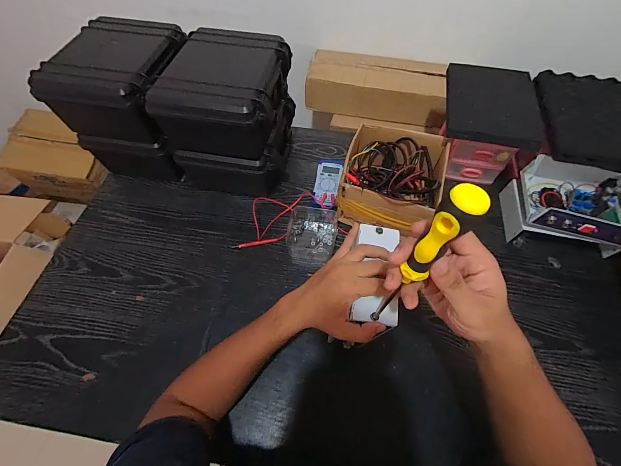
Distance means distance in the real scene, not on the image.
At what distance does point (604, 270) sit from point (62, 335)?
111.8cm

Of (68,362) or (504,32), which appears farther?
(504,32)

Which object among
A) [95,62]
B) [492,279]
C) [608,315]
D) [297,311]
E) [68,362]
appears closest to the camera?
[492,279]

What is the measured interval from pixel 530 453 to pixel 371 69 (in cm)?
103.6

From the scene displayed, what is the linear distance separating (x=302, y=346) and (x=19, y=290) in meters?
0.649

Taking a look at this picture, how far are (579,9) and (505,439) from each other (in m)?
1.001

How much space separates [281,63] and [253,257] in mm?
416

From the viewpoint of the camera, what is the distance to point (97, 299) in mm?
578

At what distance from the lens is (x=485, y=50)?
839mm

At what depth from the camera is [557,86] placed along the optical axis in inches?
24.89

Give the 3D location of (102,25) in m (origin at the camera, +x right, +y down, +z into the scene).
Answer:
(-0.478, -0.476, 0.665)

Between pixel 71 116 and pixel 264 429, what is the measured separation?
0.748 metres

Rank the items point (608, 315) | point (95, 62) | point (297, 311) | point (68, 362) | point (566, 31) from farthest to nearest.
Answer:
1. point (566, 31)
2. point (95, 62)
3. point (608, 315)
4. point (68, 362)
5. point (297, 311)

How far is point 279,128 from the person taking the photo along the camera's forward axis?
0.674 m

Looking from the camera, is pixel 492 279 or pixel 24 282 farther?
pixel 24 282

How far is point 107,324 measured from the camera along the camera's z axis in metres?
0.557

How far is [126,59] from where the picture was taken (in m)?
0.724

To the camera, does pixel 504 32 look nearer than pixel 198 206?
No

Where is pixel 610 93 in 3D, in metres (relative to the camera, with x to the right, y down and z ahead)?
(0.644, -0.299, 0.615)

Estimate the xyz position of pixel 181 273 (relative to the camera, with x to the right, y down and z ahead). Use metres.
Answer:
(-0.274, 0.086, 0.608)

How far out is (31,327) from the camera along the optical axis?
0.551m

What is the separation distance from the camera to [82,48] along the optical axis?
2.066 feet

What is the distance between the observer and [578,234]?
56.0 centimetres
